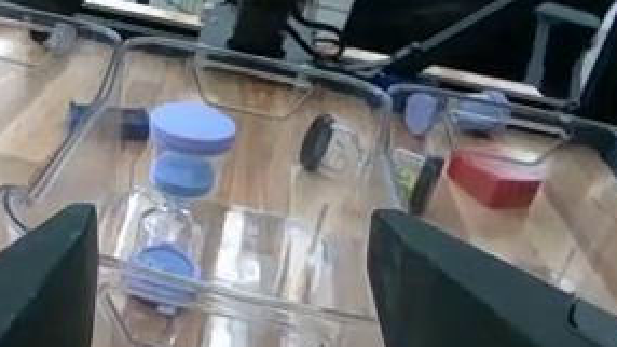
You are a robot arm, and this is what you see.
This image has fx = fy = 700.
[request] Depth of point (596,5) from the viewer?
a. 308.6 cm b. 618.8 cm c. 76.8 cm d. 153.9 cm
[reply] c
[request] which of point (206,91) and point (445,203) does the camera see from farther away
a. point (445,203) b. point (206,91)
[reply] b
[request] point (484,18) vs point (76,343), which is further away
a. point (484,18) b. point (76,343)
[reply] a
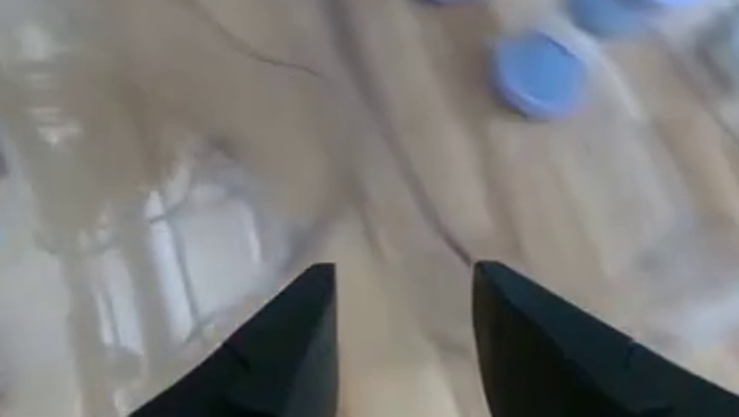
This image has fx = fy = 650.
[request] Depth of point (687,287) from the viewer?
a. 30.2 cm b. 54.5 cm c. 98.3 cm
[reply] a
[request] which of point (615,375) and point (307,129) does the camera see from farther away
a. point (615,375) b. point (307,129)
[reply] b
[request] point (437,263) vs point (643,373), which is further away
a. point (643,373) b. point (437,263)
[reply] b
